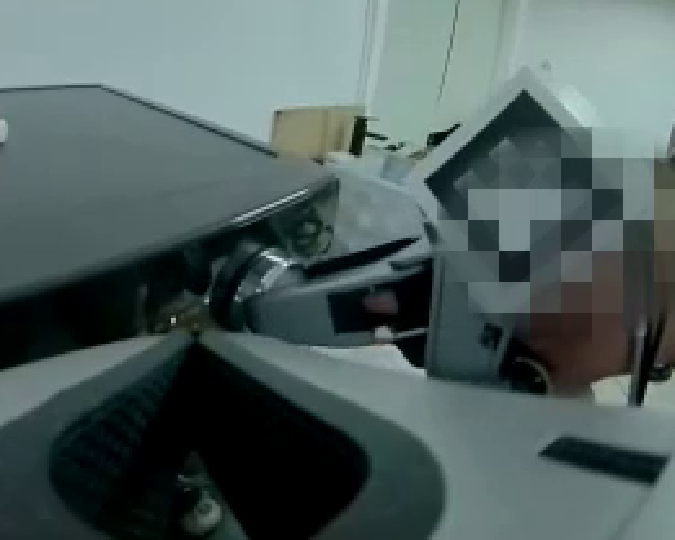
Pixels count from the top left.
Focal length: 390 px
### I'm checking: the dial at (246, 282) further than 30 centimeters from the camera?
Nope.

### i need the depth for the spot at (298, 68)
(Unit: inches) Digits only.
50.4

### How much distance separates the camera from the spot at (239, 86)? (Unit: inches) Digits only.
42.8

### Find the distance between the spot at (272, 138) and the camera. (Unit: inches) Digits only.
52.2

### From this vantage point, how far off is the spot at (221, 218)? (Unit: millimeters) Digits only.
215

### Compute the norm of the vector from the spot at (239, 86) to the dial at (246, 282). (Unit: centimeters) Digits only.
104.6

